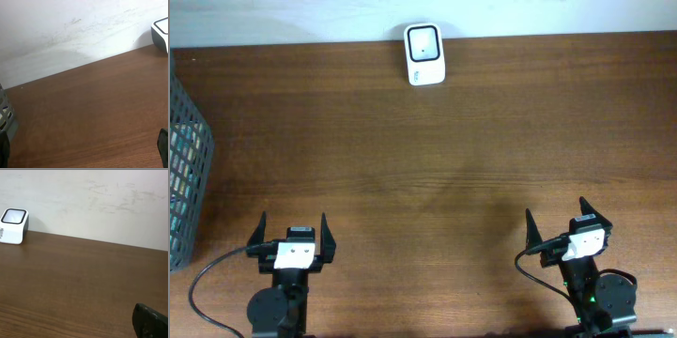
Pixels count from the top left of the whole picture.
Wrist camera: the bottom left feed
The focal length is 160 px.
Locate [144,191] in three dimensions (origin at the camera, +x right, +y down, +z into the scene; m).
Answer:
(0.192, -0.204, 0.548)

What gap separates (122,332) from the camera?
0.296 m

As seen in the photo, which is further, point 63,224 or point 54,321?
point 63,224

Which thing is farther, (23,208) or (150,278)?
(23,208)

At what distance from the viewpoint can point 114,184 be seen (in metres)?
0.537

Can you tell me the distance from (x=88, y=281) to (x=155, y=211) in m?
0.360

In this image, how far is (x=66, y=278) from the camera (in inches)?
15.62

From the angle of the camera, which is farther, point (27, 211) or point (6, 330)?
point (27, 211)

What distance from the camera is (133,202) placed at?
1.857ft

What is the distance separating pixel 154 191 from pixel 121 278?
315 millimetres

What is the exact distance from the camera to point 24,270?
1.288 ft

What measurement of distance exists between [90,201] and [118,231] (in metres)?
0.153

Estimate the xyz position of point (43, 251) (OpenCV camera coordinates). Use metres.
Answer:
(-0.130, -0.009, 0.492)

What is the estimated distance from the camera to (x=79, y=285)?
38.4 cm

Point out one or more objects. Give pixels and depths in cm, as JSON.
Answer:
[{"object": "pale wall", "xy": [96, 195], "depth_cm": 55.4}]

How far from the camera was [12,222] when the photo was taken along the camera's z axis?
1.619 ft

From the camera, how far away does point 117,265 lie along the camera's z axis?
1.626ft

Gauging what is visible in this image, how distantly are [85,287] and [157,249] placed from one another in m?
0.391
